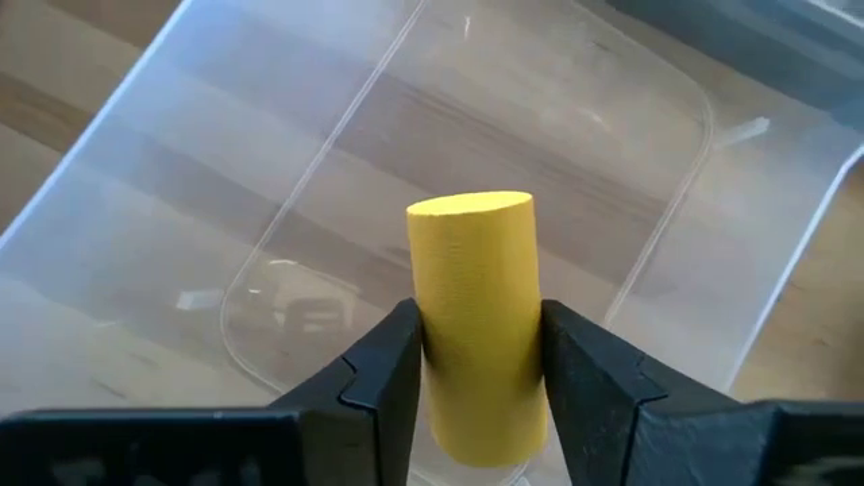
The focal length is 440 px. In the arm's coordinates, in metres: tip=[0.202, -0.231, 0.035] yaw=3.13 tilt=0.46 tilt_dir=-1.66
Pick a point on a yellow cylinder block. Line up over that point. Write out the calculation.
Yellow cylinder block: at (475, 317)
Going straight down, the gripper lands at: (483, 318)
Error right in the picture ≈ -0.004 m
Error up in the picture ≈ 0.002 m
Picture right, in the arm's axes = (cos(yaw), sin(yaw)) = (cos(3.13), sin(3.13)) = (-1.000, 0.012)
Picture up, in the arm's axes = (-sin(yaw), cos(yaw)) = (-0.012, -1.000)
Move = error right × picture right + error up × picture up = -0.004 × (-1.000, 0.012) + 0.002 × (-0.012, -1.000) = (0.004, -0.002) m
Target = tip + move = (0.202, -0.231) + (0.004, -0.002) = (0.206, -0.233) m
Length of the move = √(0.004² + (-0.002)²) = 0.004 m
Lined up to begin with (within 0.02 m)? 0.004 < 0.02, so yes
